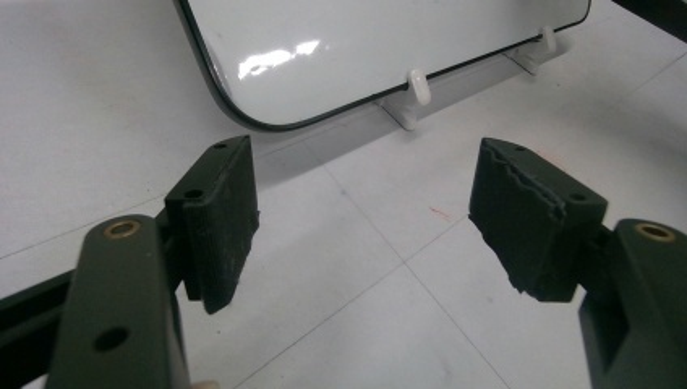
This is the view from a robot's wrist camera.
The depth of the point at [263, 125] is 16 cm.
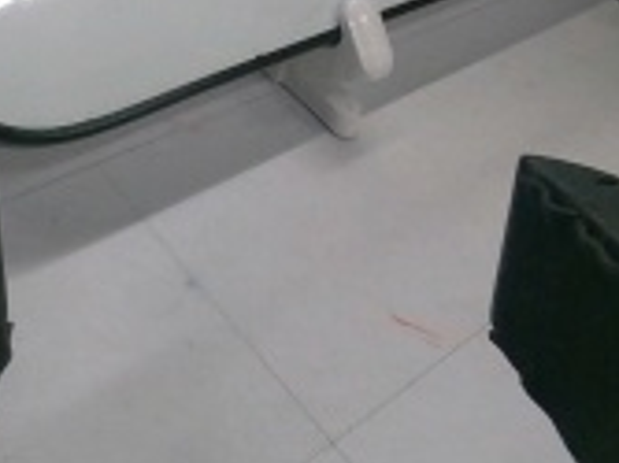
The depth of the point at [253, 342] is 19 cm.
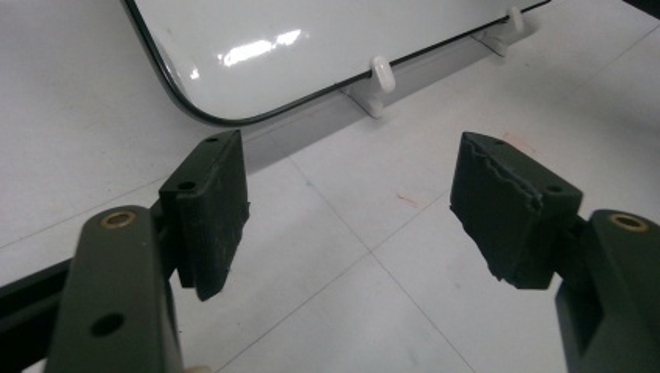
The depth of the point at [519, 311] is 17 cm.
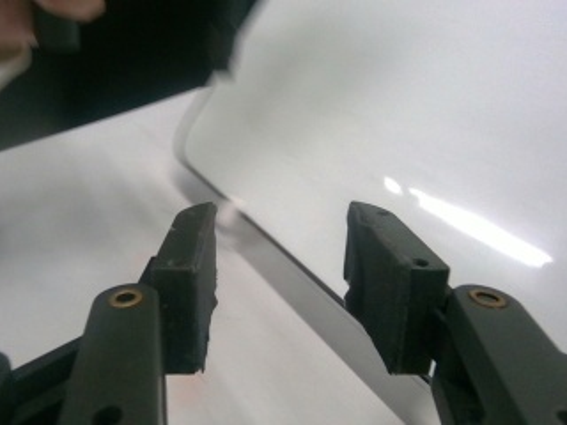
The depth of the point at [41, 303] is 25 cm.
